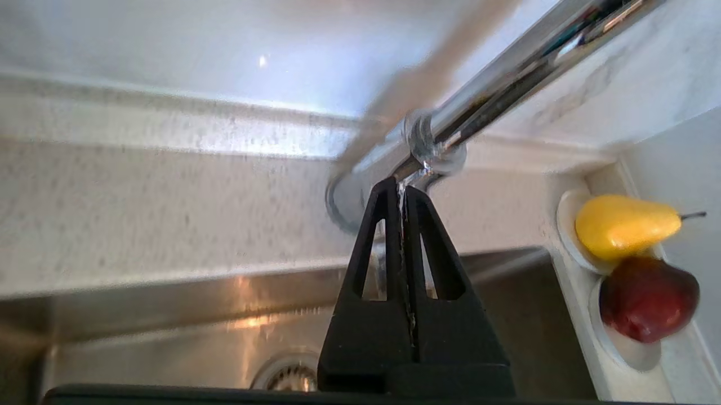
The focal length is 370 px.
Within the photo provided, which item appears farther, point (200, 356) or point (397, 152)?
point (200, 356)

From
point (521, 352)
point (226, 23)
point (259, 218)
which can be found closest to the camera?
point (226, 23)

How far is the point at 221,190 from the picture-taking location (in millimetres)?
254

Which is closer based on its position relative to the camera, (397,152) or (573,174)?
(397,152)

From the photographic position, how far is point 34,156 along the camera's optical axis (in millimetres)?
208

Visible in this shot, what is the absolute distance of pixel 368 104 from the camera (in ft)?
0.867

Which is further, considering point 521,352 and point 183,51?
point 521,352

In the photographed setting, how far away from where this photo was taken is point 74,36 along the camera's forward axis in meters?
0.168

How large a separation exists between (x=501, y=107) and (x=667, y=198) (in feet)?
1.224

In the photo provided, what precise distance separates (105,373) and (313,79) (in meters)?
0.342

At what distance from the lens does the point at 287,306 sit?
17.10 inches

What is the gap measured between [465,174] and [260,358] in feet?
1.000

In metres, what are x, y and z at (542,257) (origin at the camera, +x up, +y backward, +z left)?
(-0.058, -0.416, -0.205)

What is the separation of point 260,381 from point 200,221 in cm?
24.9

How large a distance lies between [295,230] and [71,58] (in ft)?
0.521

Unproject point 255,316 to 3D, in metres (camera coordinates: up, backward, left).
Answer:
(-0.128, -0.425, 0.124)

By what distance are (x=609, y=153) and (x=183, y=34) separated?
0.481 meters

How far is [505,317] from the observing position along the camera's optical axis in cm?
45.7

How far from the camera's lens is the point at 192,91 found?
217 mm

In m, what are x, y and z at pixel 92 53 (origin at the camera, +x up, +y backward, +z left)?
(0.076, -0.179, 0.133)

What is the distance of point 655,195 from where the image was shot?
42.5 cm

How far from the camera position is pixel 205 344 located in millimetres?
393

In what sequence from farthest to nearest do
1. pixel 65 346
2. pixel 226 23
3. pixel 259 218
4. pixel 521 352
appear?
pixel 521 352, pixel 65 346, pixel 259 218, pixel 226 23
